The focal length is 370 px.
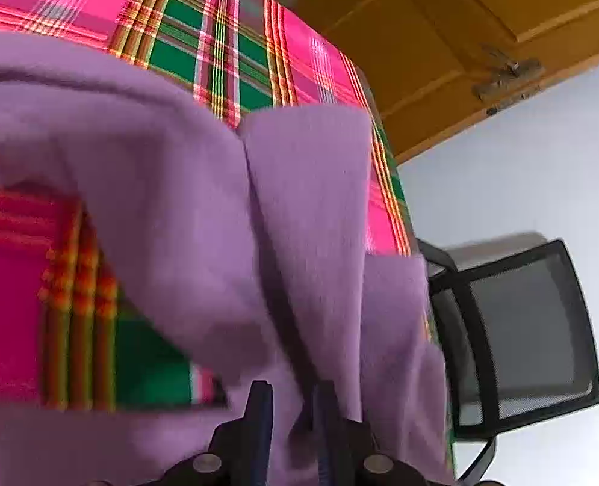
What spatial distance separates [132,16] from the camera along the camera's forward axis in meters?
0.224

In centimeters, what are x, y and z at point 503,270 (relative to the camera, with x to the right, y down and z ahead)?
(51.9, 5.5, 84.1)

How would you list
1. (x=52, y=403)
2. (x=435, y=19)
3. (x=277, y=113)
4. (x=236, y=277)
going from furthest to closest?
1. (x=435, y=19)
2. (x=277, y=113)
3. (x=236, y=277)
4. (x=52, y=403)

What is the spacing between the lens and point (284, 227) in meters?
0.170

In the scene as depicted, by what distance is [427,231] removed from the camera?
1.099 m

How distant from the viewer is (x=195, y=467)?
73mm

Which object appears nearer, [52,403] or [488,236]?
[52,403]

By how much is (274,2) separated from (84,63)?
0.364 meters

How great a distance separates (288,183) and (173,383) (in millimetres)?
106

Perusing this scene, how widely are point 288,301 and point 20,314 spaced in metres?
0.118

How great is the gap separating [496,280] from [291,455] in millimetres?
860

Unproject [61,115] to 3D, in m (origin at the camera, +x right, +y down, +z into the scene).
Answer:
(-0.104, -0.060, 0.132)

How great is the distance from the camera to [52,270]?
0.129 m

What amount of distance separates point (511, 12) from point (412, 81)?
1.188 feet

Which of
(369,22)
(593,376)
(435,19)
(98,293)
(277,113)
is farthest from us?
(369,22)

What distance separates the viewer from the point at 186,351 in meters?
0.157

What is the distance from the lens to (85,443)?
0.345ft

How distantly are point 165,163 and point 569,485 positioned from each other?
43.58 inches

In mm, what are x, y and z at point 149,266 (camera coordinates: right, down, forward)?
(-65, 9, 151)

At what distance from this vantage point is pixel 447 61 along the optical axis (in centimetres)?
84.5

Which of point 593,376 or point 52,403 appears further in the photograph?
point 593,376

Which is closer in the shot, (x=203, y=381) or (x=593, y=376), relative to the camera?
(x=203, y=381)

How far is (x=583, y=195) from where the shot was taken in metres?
0.761
